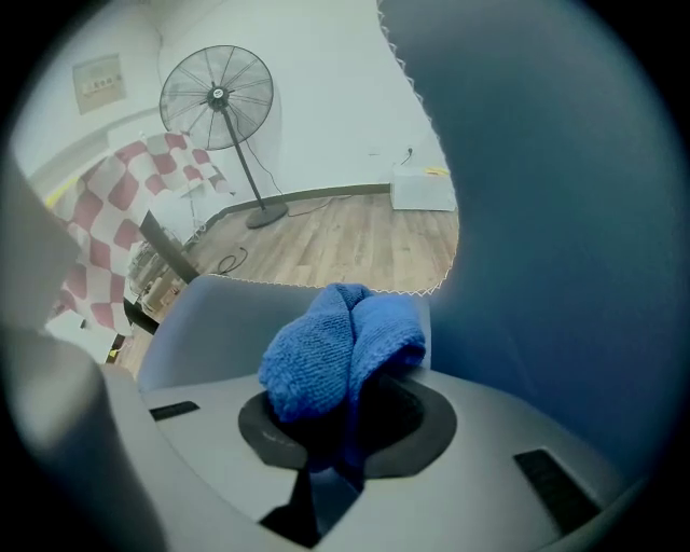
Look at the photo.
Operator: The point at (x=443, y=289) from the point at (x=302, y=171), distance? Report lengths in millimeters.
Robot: 1580 millimeters
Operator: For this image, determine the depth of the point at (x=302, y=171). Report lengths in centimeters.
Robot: 128.8 centimeters
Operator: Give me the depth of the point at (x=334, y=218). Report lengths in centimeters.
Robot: 113.8 centimeters
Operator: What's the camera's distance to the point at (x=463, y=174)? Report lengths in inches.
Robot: 2.6 inches
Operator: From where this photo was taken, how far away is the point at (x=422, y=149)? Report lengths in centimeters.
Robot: 101.1 centimeters
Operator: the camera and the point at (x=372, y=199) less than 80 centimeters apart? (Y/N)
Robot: N
